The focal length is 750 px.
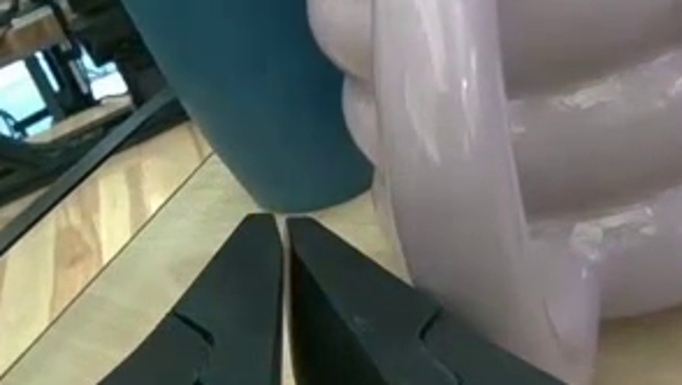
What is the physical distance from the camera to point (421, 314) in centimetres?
7.9

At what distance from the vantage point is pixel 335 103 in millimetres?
206

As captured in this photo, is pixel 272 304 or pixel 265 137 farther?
pixel 265 137

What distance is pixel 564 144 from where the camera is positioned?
12.2 centimetres

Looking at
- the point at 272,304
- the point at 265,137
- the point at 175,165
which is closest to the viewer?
the point at 272,304

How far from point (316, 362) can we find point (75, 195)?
639mm

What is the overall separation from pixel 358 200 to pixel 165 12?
78 millimetres

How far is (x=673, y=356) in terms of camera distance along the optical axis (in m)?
0.16

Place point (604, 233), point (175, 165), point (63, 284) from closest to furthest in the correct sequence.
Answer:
point (604, 233)
point (63, 284)
point (175, 165)

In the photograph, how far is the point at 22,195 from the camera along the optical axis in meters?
0.72

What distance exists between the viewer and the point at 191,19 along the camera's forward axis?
0.19 metres

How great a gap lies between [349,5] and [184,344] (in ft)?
0.27

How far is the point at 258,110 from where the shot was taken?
0.20 metres

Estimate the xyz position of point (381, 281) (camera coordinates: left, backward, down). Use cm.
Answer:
(-0.4, -8.6, 1.0)

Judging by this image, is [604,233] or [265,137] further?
[265,137]

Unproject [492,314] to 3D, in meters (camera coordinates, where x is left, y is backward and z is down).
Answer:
(-0.016, -0.088, 0.013)

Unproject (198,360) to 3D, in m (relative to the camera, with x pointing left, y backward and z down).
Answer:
(0.012, -0.065, 0.014)

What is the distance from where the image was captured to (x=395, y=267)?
19.9cm

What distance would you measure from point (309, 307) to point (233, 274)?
1.2 centimetres

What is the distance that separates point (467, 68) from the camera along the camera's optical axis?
82mm

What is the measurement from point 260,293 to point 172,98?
697 millimetres

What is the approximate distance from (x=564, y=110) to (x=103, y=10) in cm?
63.7
